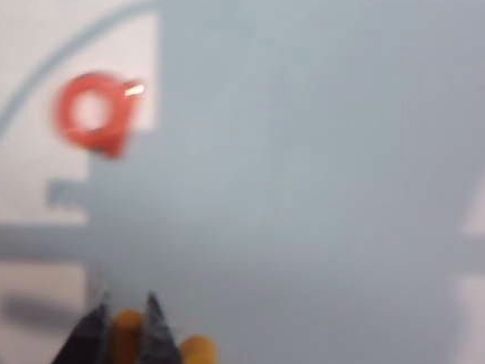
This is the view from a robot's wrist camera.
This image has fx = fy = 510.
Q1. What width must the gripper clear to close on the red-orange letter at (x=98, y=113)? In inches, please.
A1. 0.9 in

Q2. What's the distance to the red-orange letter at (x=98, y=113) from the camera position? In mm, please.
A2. 143 mm

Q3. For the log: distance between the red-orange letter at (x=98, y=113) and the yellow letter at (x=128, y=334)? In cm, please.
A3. 6.2 cm

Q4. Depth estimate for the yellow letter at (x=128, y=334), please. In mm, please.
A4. 98 mm

